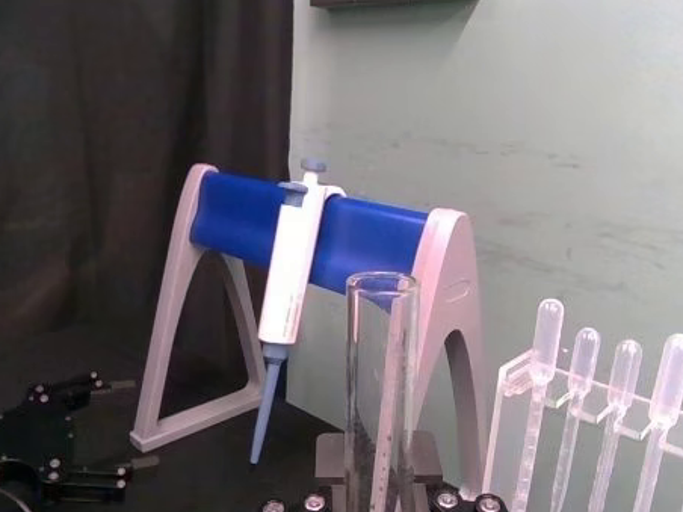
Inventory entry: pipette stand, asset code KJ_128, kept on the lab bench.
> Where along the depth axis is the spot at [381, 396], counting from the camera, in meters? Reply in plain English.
Approximately 0.131 metres.
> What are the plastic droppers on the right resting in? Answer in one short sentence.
The plastic droppers are resting in a clear rack.
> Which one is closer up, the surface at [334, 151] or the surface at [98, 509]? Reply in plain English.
The surface at [98, 509] is in front.
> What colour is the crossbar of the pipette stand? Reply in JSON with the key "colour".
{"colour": "blue"}
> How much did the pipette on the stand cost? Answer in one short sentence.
I can't tell the pipette's price from the photo.
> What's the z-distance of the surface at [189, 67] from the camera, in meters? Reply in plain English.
Roughly 0.872 metres from the viewpoint.
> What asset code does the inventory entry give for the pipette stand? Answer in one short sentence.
The asset code given for the pipette stand is KJ_128.
